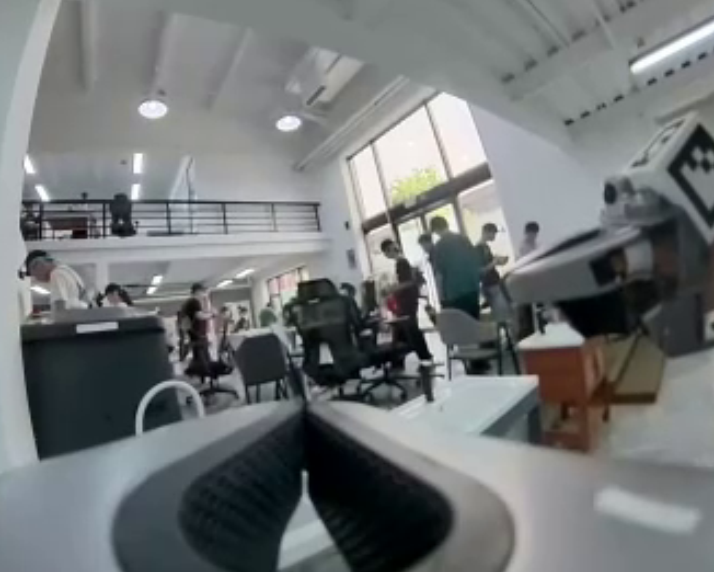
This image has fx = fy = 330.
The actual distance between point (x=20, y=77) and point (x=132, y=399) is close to 111 centimeters.
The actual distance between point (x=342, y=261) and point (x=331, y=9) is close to 575 centimeters.
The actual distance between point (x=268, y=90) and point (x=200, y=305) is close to 439 centimeters.
